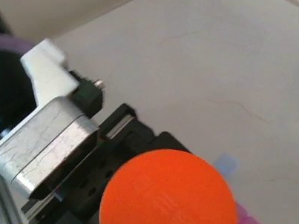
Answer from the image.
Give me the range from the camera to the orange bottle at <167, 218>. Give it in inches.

3.8 in.

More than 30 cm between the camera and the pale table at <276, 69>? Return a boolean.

true

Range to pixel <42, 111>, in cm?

12.7 cm or so.

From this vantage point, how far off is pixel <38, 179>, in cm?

Roughly 11.5 cm from the viewpoint.

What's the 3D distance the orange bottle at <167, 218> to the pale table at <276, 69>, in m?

0.535 m

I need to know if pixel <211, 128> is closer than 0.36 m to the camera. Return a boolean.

false

